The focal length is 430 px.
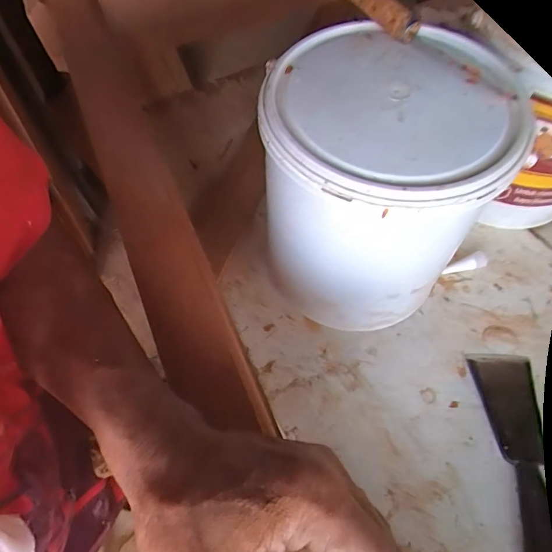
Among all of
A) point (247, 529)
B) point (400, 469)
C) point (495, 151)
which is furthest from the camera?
point (400, 469)

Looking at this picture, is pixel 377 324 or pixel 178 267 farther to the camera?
pixel 377 324

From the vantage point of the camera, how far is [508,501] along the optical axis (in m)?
0.34

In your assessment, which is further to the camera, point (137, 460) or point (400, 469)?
point (400, 469)

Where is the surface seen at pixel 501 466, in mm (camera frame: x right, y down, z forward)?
(182, 154, 348)

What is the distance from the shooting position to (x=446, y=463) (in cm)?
35.0

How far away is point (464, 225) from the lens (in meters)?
0.28

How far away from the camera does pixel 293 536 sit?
0.17 meters

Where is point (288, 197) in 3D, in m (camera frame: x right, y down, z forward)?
(0.009, -0.055, 0.300)

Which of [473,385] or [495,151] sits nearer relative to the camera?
[495,151]

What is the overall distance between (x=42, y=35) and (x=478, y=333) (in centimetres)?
60.5

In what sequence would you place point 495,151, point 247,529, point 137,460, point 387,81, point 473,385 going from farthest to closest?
point 473,385 → point 387,81 → point 495,151 → point 137,460 → point 247,529

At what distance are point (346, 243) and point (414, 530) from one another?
226mm

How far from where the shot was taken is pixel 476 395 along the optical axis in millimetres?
380

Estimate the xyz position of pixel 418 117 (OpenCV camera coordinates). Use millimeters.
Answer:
(91, -101, 273)

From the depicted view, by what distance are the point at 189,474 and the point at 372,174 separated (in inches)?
7.32

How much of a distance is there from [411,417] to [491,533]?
0.10 metres

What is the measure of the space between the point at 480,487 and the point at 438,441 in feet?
0.14

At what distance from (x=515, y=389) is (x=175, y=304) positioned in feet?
0.97

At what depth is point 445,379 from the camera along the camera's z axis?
15.20 inches

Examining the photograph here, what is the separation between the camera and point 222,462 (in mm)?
192

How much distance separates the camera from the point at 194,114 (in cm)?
55.4

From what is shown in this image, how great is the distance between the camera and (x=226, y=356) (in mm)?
282
